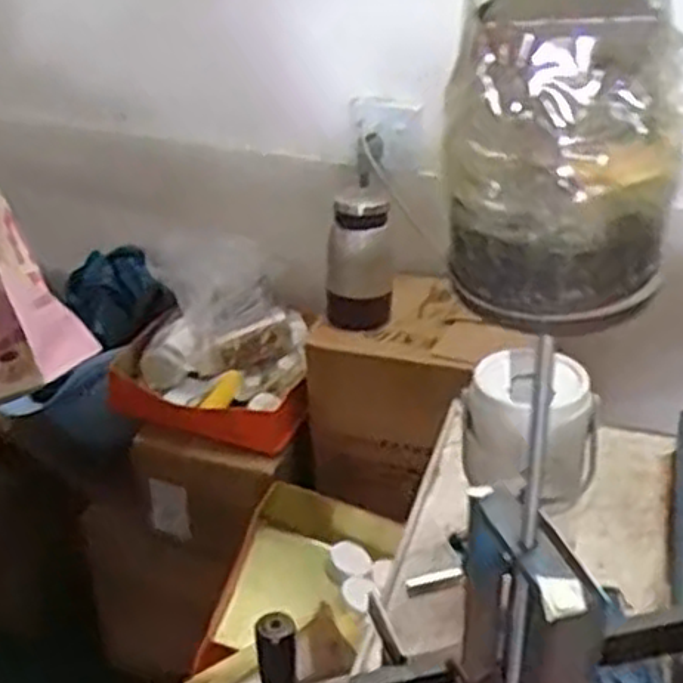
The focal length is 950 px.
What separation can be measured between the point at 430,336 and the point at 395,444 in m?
0.147

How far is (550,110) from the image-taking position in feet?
0.740

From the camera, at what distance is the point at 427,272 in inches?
47.88

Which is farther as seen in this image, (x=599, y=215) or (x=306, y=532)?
(x=306, y=532)

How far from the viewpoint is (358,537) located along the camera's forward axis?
118.3 centimetres

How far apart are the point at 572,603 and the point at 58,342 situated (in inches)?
32.67

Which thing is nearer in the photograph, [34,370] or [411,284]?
[34,370]

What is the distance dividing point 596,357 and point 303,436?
396mm

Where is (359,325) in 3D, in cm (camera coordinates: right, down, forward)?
(2.3, -2.0, 119.2)

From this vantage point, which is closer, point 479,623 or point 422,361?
point 479,623

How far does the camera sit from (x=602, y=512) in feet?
2.505

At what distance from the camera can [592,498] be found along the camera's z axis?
0.773 m

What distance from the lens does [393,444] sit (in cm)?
120.5

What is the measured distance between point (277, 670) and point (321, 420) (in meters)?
0.759

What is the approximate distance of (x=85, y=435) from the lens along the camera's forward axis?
1.364 m

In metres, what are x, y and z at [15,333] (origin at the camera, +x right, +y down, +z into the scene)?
(-0.349, -0.009, 1.013)

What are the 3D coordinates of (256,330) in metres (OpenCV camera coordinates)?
(-0.117, -0.015, 1.313)

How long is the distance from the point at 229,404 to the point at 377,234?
292 mm

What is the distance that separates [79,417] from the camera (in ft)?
4.434

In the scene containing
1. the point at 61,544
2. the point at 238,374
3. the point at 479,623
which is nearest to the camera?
the point at 479,623

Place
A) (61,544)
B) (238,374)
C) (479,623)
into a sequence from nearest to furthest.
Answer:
1. (479,623)
2. (238,374)
3. (61,544)

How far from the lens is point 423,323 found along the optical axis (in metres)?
1.185

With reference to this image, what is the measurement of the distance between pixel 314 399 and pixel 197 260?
0.313 meters
